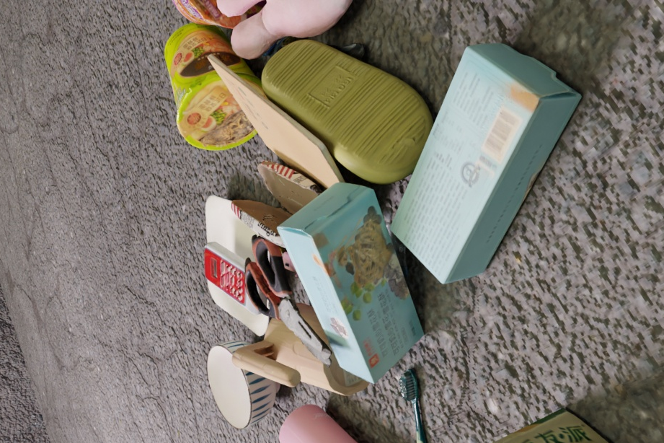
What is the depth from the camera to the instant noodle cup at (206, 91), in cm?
77.6
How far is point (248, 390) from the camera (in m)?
0.85
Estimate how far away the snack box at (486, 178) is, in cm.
50.9
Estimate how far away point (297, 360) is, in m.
0.65
